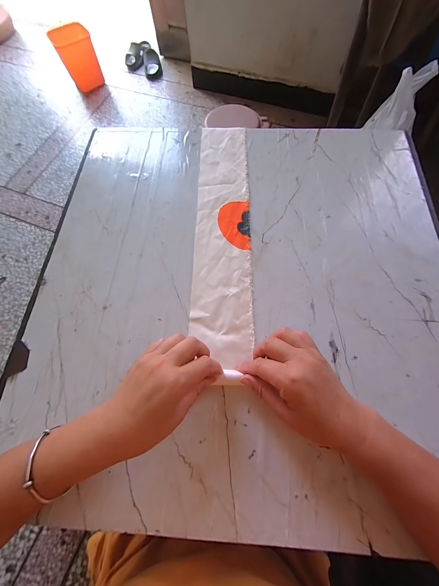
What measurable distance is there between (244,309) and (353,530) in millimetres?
260

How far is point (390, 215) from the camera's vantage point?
362 mm

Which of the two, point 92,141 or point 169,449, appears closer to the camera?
point 169,449

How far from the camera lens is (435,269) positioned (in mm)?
327

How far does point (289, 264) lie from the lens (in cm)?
34.1

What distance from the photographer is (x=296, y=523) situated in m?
0.24

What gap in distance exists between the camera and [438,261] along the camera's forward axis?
1.083 feet

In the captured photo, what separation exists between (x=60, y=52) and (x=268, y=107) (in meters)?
1.34

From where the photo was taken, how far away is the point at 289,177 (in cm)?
39.8

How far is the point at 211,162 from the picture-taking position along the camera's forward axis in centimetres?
41.5

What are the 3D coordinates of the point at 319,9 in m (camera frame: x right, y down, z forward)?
(0.463, -1.307, 1.047)

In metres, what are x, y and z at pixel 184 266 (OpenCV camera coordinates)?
(-0.053, -0.040, 0.343)

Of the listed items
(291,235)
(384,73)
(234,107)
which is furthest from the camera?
(234,107)

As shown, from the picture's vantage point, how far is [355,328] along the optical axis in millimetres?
304

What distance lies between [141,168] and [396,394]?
1.704ft

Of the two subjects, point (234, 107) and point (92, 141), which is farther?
point (234, 107)

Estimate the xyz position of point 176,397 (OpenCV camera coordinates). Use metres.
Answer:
(-0.041, 0.100, 0.216)

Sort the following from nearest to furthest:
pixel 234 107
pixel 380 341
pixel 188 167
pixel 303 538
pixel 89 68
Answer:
1. pixel 303 538
2. pixel 380 341
3. pixel 188 167
4. pixel 234 107
5. pixel 89 68

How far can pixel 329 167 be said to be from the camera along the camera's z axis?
15.75 inches

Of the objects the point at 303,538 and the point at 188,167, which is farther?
the point at 188,167

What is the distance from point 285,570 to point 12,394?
15.93 inches

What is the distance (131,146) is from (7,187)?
1.33 metres

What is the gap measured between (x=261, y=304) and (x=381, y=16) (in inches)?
35.39
